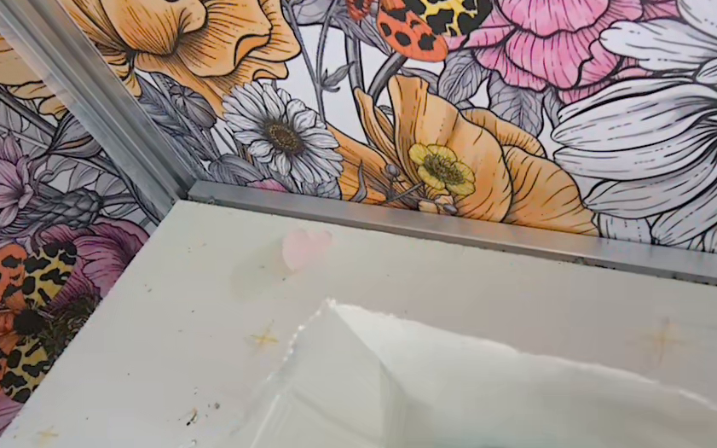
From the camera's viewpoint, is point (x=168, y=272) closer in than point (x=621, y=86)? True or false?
False
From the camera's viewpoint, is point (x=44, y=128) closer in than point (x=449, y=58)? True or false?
False
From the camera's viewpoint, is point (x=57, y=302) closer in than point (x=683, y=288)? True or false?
False
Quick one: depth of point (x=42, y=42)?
Around 602 mm
